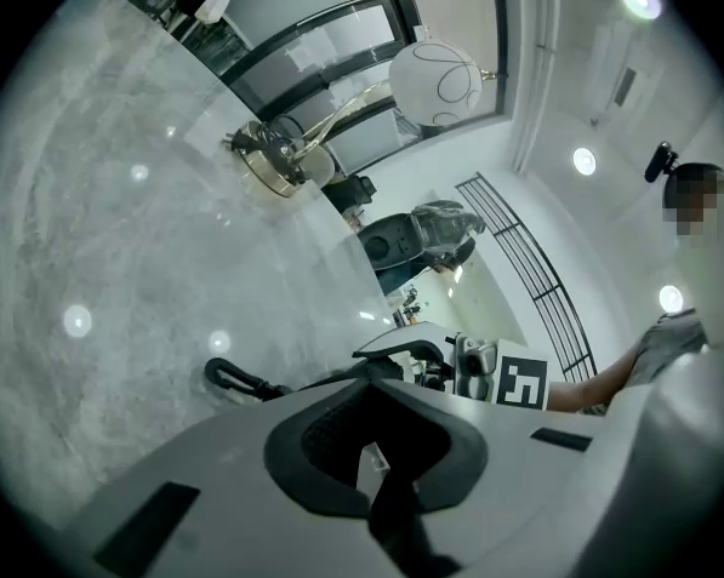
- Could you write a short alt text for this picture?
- A tilted fisheye view from a gripper shows a bright room with a shiny grey floor and a person at the right edge.
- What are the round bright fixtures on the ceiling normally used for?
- They are normally used to light up the room.
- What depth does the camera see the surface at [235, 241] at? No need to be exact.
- The camera is separated from the surface at [235, 241] by 15cm.
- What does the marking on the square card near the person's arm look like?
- It is a blocky black-and-white pattern, like a printed fiducial marker.
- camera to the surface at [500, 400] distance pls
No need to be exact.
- The estimated depth of the surface at [500, 400] from the camera is 13cm.
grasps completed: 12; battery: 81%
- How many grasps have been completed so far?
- 12 grasps have been completed.
